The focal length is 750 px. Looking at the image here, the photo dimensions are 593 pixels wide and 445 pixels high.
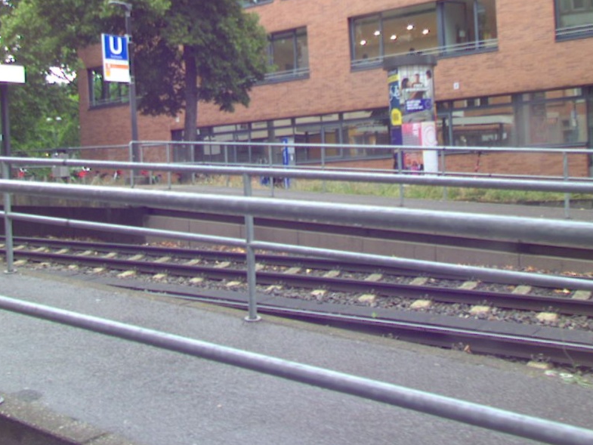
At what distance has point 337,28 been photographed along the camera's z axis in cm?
3113

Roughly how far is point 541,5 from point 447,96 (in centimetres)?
442

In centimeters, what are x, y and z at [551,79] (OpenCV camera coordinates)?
(877, -485, 2696)

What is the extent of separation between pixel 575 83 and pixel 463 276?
1874 centimetres

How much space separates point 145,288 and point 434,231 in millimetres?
4354

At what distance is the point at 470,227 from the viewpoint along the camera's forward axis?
1109 centimetres

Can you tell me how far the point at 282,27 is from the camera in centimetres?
3259

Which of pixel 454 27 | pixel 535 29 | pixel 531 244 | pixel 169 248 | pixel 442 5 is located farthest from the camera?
pixel 454 27

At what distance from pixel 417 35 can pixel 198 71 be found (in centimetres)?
1437

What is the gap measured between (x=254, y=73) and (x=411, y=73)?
19.7 feet

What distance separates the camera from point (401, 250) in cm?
1170

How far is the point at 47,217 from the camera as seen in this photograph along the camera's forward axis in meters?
16.5

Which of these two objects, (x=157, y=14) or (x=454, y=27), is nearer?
(x=157, y=14)

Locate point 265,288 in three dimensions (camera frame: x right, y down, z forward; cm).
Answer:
(-42, 82, 975)

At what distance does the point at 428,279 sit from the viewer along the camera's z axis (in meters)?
10.2

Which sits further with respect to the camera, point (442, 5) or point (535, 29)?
point (442, 5)

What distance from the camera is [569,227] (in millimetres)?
10391

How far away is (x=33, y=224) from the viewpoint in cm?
1680

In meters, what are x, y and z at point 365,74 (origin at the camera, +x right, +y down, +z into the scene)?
(2.75, -5.81, 30.63)

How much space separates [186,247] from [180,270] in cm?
332

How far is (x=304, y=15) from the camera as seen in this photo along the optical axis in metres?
31.9

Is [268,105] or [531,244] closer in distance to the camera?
[531,244]

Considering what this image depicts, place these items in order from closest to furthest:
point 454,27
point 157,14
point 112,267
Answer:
point 112,267
point 157,14
point 454,27
